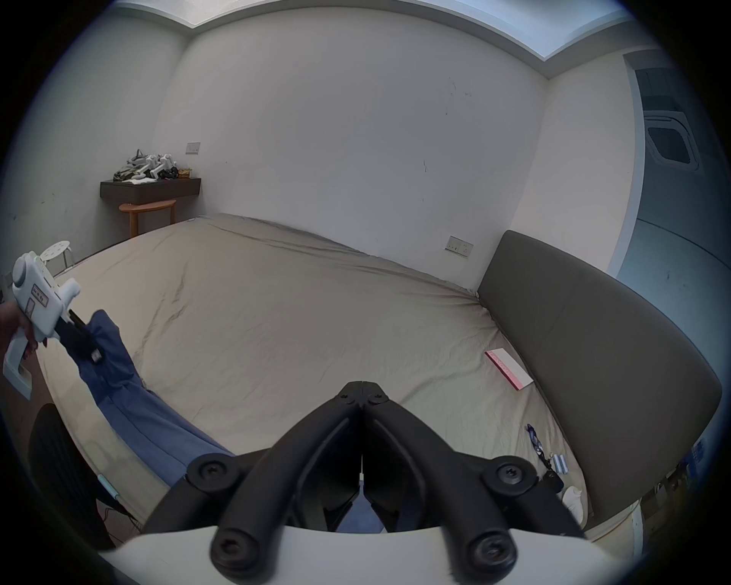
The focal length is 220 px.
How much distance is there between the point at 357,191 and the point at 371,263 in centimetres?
46.5

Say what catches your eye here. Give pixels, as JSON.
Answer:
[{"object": "white stool", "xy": [55, 250]}, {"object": "shirt", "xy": [149, 410]}]

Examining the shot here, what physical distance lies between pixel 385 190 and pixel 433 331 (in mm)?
895

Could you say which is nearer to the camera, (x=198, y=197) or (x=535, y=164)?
(x=535, y=164)

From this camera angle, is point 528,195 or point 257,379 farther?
point 528,195

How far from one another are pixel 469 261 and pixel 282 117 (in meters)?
1.595

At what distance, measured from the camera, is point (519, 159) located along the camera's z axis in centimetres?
100.4

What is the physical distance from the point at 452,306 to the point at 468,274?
0.470 metres

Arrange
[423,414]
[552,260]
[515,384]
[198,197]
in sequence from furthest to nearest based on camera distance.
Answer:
1. [198,197]
2. [552,260]
3. [515,384]
4. [423,414]

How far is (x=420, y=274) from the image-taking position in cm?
133.2

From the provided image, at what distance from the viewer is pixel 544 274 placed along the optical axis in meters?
0.765

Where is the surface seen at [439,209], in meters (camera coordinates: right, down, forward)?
(0.459, -0.520, 1.235)

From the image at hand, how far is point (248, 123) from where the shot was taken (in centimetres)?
105.7

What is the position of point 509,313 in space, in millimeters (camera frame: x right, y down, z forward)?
(748, 107, 963)

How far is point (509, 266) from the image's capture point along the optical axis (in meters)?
1.070

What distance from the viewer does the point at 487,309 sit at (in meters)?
1.192

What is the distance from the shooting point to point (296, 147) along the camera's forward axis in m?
1.136

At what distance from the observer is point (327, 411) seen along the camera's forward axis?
0.080m
